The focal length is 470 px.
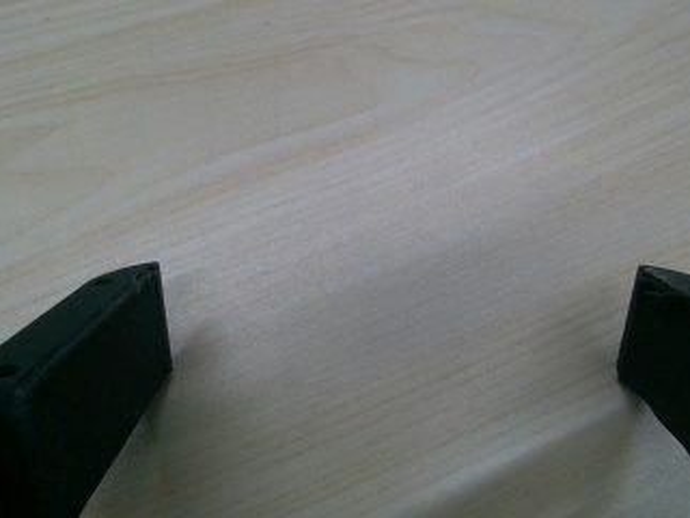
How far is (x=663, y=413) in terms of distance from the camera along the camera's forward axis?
79mm

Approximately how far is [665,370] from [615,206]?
54 mm

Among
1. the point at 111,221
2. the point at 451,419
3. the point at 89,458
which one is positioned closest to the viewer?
the point at 89,458

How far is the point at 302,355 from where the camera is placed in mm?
105

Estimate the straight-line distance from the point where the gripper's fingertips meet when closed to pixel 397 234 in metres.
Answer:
0.014

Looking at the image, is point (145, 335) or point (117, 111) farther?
point (117, 111)

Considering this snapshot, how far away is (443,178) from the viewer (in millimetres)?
124

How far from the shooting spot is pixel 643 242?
11.4 centimetres

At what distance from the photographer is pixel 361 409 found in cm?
10.0

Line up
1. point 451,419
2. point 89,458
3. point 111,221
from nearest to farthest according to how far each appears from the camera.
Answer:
point 89,458 < point 451,419 < point 111,221

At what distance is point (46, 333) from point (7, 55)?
12.9 cm

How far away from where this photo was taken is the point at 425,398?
10.0cm

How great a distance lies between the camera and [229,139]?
0.430 ft

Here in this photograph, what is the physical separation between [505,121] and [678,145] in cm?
4.7

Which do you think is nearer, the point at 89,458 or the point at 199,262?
the point at 89,458

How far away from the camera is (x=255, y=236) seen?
0.385 ft

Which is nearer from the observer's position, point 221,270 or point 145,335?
point 145,335

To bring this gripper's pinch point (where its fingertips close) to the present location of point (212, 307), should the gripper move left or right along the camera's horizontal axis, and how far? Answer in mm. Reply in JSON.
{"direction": "left", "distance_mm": 42}

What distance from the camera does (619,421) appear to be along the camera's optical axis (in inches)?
3.84

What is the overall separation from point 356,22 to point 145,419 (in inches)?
5.17

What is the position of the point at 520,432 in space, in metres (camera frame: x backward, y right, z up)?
(-0.097, 0.037, -0.036)

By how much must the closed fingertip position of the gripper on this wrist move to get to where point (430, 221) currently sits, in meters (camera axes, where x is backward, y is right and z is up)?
(-0.005, 0.010, 0.017)

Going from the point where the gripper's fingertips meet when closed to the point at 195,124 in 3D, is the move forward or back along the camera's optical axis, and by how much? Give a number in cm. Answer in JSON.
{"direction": "forward", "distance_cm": 2.0}

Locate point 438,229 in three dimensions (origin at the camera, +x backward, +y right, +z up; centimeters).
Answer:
(-11.7, 2.3, 0.7)

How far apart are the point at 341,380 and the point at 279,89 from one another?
0.286ft

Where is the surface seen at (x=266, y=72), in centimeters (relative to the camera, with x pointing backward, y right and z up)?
(-14.3, -2.4, 5.7)
